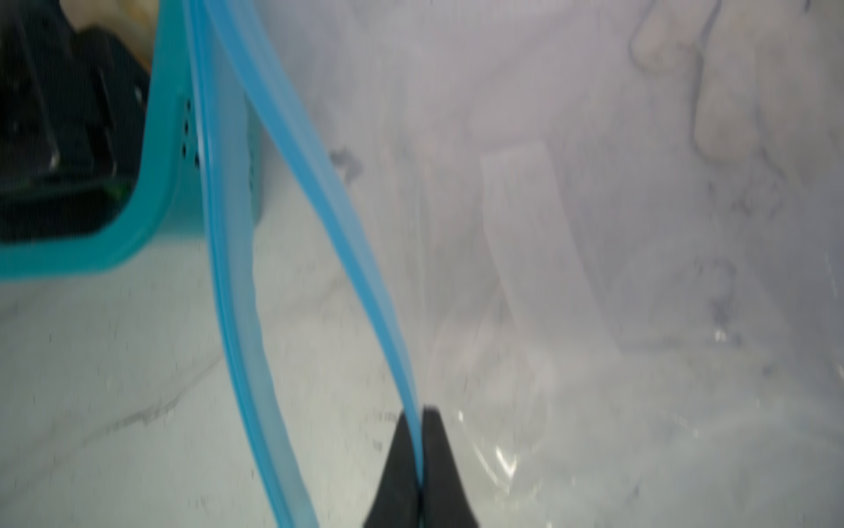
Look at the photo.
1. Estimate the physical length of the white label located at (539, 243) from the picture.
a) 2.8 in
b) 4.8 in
b
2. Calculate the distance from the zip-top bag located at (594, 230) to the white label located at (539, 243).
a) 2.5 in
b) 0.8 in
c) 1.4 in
c
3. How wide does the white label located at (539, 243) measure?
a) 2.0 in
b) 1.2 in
a
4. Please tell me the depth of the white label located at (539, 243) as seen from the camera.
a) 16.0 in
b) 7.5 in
b
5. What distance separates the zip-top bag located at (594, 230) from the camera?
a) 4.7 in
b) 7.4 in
b
